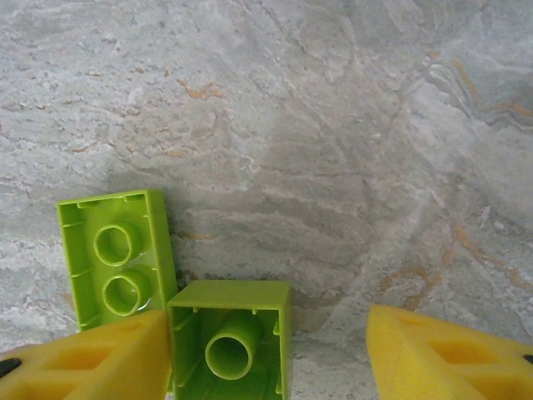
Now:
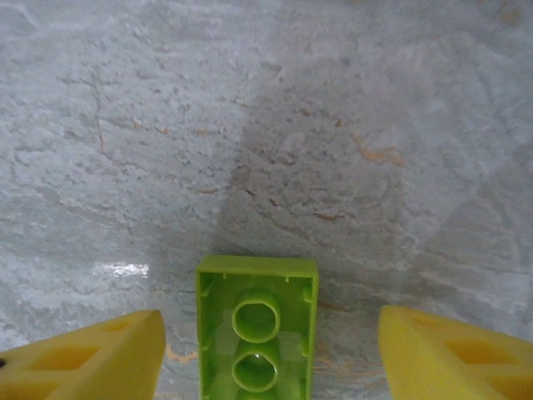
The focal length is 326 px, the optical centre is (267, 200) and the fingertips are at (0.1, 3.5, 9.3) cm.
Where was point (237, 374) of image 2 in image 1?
[108, 300]
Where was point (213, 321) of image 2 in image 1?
[88, 256]
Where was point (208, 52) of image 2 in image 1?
[64, 40]
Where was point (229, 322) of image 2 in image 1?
[92, 249]
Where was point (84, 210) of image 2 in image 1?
out of view
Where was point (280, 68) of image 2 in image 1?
[116, 41]
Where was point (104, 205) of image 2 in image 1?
[7, 177]
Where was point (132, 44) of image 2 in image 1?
[11, 47]
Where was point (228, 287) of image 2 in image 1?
[91, 219]
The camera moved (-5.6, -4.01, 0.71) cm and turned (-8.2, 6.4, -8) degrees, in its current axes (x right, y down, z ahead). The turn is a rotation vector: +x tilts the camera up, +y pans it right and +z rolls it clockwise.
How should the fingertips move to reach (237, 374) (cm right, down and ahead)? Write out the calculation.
In image 1: (108, 300)
Lens distortion: small
With the camera's turn undone = (108, 300) rotated by (8.2, -6.4, 8) degrees = (56, 229)
Parallax in x = 56 - 237 = -181 px
Pixels from centre = 56 - 267 = -211 px
Depth = (focal length * move right - pixels from centre * move ahead) / parallax = (326 * (-5.6) - (-211) * 0.71) / (-181) = (-1825.6 - (-149.81)) / (-181) = -1675.79 / (-181) = 9.3 cm
Right of the camera = (x - centre x) * depth / focal length = (237 - 267) * 9.3 / 326 = -0.9 cm
Down from the camera = (y - centre y) * depth / focal length = (374 - 200) * 9.3 / 326 = 5.0 cm
Offset = (right, down, depth) - fingertips = (-0.9, 5.0, 9.3) - (0.1, 3.5, 9.3) = (-1.0, 1.5, 0.0) cm
Is that point where the fingertips would close? maybe
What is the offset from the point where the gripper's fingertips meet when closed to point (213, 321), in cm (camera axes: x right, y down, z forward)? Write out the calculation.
In image 1: (88, 256)
Lens distortion: small
With the camera's turn undone = (88, 256) rotated by (8.2, -6.4, 8) degrees = (36, 182)
Parallax in x = 36 - 213 = -177 px
Pixels from centre = 36 - 267 = -231 px
Depth = (focal length * move right - pixels from centre * move ahead) / parallax = (326 * (-5.6) - (-231) * 0.71) / (-177) = (-1825.6 - (-164.01)) / (-177) = -1661.59 / (-177) = 9.4 cm
Right of the camera = (x - centre x) * depth / focal length = (213 - 267) * 9.4 / 326 = -1.6 cm
Down from the camera = (y - centre y) * depth / focal length = (321 - 200) * 9.4 / 326 = 3.5 cm
Offset = (right, down, depth) - fingertips = (-1.6, 3.5, 9.4) - (0.1, 3.5, 9.3) = (-1.7, 0.0, 0.1) cm
Is that point where the fingertips would close? yes
